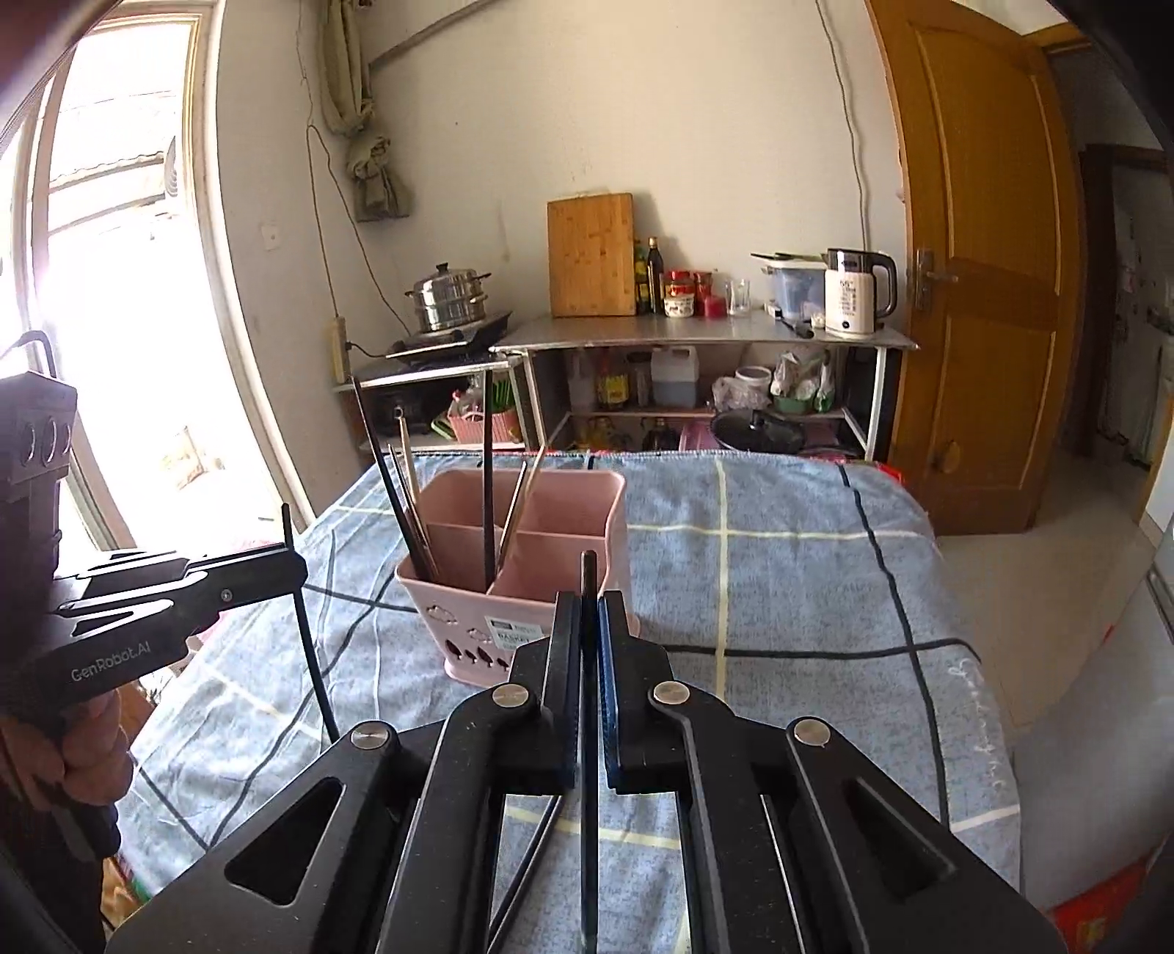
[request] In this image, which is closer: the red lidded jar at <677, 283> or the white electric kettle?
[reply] the white electric kettle
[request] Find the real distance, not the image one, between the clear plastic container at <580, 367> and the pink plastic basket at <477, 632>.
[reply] 1345 mm
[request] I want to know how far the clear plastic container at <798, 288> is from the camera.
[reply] 1148 mm
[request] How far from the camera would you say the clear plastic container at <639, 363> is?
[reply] 1509 mm
